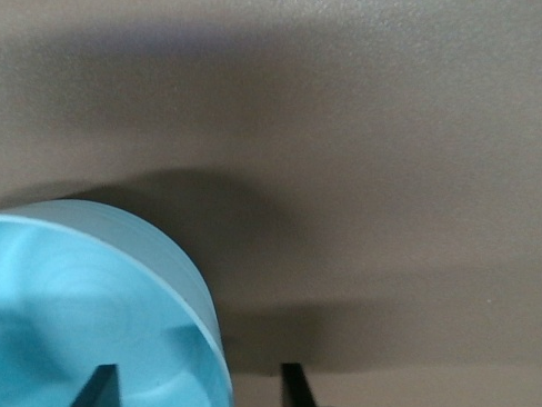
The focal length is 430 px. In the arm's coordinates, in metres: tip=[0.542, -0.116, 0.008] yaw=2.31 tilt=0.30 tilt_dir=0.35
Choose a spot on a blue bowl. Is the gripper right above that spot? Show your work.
Blue bowl: at (3, 338)
Going straight down, the gripper lands at: (200, 382)
Error right in the image ≈ -0.081 m
Error up in the image ≈ 0.012 m
Image right, in the arm's axes = (cos(yaw), sin(yaw)) = (cos(2.31), sin(2.31)) = (-0.674, 0.739)
Image up, in the arm's axes = (-sin(yaw), cos(yaw)) = (-0.739, -0.674)
Move = error right × image right + error up × image up = -0.081 × (-0.674, 0.739) + 0.012 × (-0.739, -0.674) = (0.046, -0.068) m
Goal = tip + move = (0.542, -0.116) + (0.046, -0.068) = (0.588, -0.184) m
Length of the move = √(0.046² + (-0.068)²) = 0.082 m
Lined up (within 0.02 m)? 0.082 ≥ 0.02, so no
